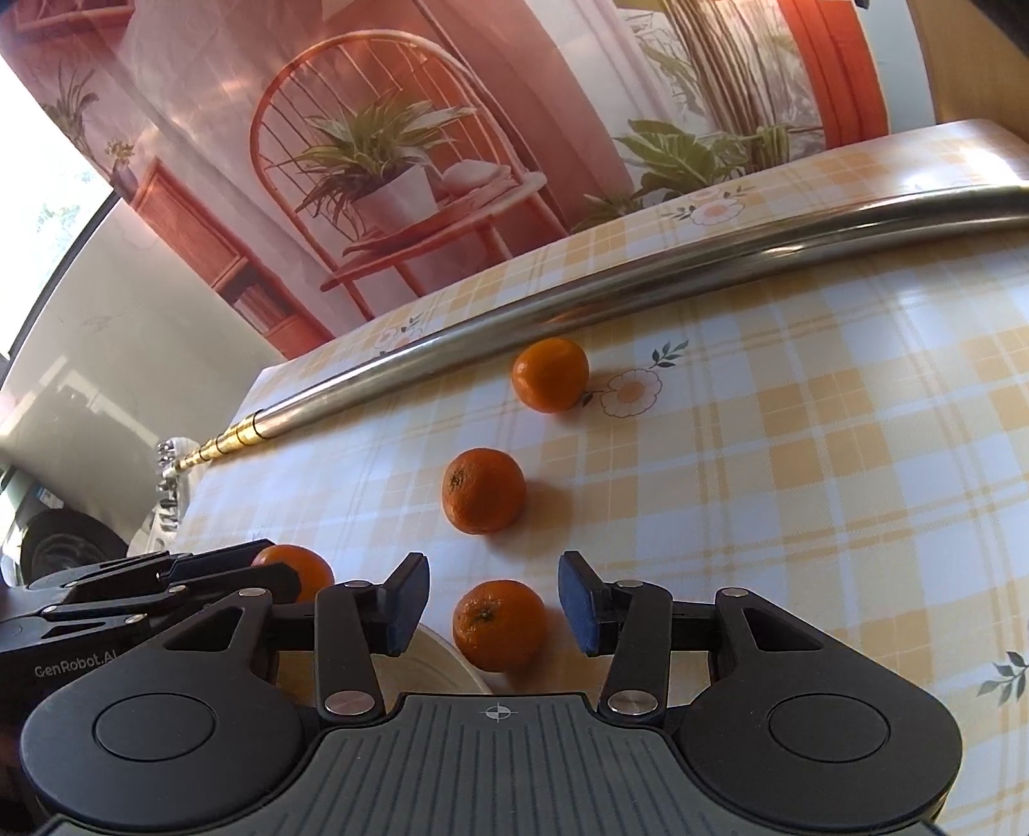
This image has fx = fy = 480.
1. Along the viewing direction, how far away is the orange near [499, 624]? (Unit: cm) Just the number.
16.2
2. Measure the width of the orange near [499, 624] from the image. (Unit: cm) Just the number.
3.6
